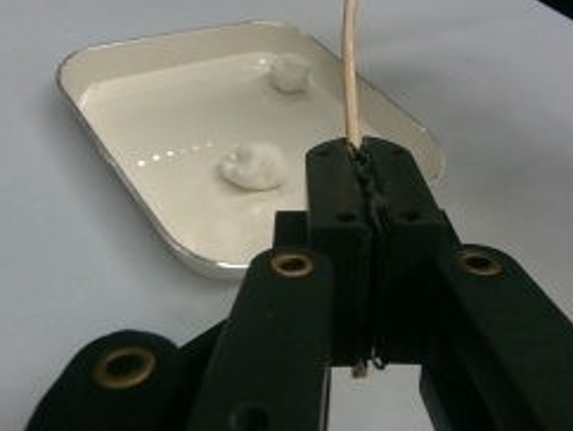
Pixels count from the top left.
Query: Dragging the tray at pixel [174, 98] to the left in the image: toward the centre or away from the centre?
Result: away from the centre
Query: If the tray at pixel [174, 98] were pushed to the left in the image, would it end up nearer the photo's centre?
Result: no
